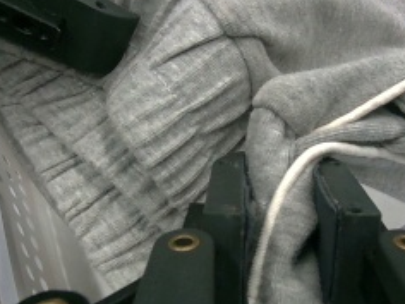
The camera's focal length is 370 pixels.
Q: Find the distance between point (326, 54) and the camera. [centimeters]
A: Roughly 10 cm.
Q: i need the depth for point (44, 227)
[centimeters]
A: Roughly 25 cm.
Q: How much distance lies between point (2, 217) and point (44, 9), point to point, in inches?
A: Roughly 5 in.
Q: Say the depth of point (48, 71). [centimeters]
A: Roughly 14 cm.
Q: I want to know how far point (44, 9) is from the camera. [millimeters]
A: Roughly 106 mm.
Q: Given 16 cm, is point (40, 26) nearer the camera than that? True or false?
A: True.
